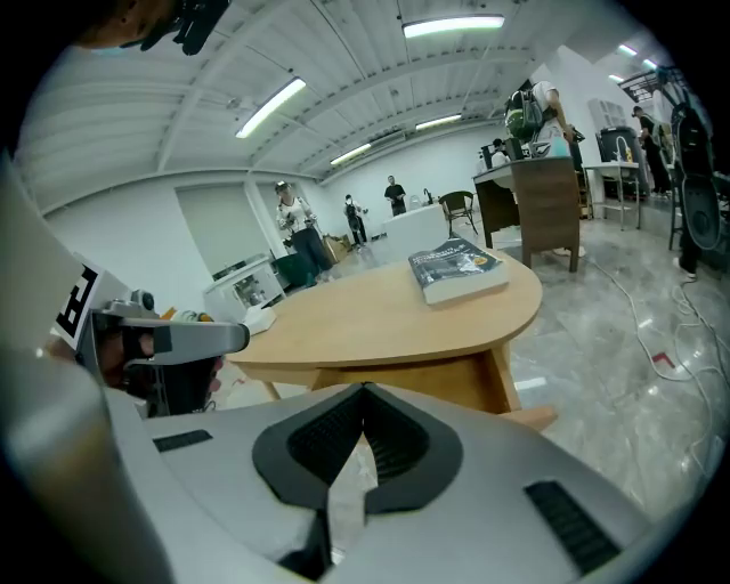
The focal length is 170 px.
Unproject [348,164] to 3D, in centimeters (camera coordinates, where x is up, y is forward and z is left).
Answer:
(393.5, 445.9, 52.9)

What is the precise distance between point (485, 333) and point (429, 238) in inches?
77.92

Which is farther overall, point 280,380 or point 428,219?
point 428,219

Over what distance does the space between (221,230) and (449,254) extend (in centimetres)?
342.2

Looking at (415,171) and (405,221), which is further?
(415,171)

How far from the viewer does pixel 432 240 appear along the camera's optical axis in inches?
76.57

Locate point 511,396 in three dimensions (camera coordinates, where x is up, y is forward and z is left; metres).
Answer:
(-0.129, 0.159, -0.184)

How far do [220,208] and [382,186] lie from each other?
4.271 metres

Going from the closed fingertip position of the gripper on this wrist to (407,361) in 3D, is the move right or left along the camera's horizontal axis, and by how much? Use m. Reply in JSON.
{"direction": "right", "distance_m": 0.068}

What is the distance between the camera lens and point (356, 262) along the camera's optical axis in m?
3.328

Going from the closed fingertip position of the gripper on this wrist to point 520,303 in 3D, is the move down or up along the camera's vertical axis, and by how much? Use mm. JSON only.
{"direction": "up", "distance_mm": 38}

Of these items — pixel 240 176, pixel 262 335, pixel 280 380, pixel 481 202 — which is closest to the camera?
pixel 280 380

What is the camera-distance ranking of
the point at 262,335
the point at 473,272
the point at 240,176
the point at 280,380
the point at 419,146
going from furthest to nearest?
the point at 419,146
the point at 240,176
the point at 262,335
the point at 280,380
the point at 473,272

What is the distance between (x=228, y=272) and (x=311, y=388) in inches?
120.48

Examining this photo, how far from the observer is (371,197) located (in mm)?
4936

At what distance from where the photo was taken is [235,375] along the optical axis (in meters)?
1.162

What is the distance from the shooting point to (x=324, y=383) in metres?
0.323

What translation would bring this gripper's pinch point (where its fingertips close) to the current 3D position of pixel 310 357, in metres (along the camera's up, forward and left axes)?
(-0.069, 0.206, 0.100)

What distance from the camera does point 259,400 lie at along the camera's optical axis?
845 mm

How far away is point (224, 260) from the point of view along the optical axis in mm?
2329

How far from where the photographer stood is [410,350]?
0.239m

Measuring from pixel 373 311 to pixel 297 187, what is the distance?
16.520 ft

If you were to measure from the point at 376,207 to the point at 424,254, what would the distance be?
526.8 cm

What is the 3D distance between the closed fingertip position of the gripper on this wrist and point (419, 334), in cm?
18.1

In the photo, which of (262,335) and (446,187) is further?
(446,187)

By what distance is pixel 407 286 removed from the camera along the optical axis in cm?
43.1

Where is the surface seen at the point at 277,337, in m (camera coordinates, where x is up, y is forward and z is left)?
(-0.122, 0.457, 0.255)
